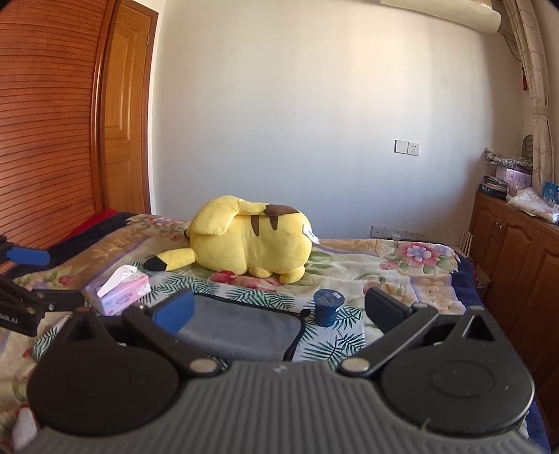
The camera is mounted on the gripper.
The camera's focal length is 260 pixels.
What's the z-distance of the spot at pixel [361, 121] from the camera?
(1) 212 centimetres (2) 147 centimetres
2
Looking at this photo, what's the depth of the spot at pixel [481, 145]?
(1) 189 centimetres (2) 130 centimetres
2
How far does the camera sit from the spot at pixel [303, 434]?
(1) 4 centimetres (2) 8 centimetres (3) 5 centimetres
1
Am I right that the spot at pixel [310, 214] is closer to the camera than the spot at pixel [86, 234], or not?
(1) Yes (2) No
2
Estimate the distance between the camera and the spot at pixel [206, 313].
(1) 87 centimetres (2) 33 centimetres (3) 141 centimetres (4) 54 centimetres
4
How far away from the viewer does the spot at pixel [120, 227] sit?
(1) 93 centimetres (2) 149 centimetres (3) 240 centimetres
1
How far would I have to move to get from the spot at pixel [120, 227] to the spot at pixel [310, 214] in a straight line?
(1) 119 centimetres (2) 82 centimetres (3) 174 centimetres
1
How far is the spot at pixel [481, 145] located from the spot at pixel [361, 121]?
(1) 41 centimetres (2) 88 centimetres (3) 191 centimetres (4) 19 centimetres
2
